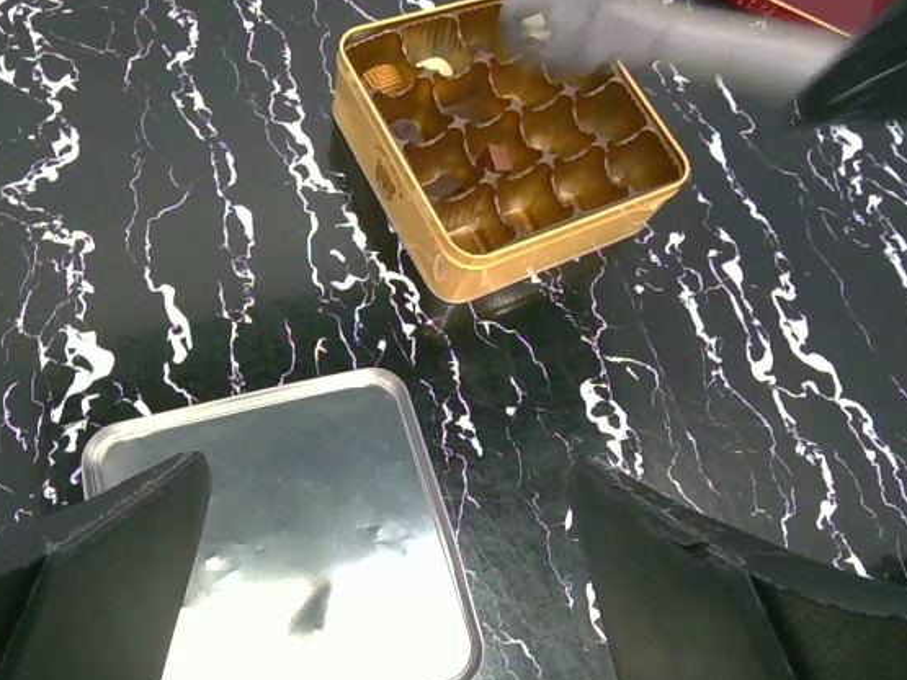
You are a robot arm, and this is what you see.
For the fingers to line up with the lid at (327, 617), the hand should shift 4 cm to the left.
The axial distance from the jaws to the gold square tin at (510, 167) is 30 cm.
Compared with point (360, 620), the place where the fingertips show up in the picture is higher.
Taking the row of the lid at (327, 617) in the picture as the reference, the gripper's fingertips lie above it.
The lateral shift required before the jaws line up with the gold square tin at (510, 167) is 7 cm to the right.
